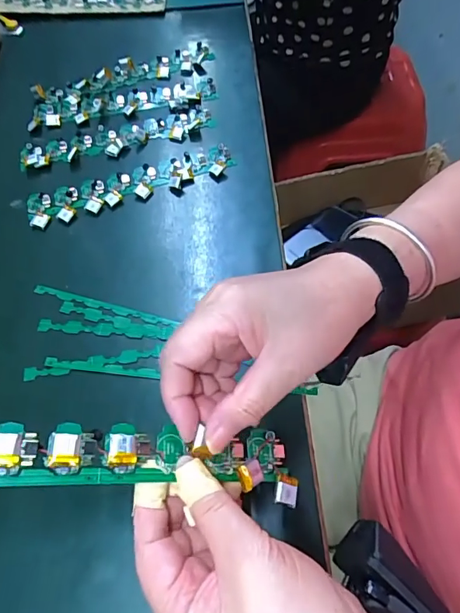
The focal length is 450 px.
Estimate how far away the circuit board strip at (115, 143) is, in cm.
50.5
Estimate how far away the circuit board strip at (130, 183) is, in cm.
47.0
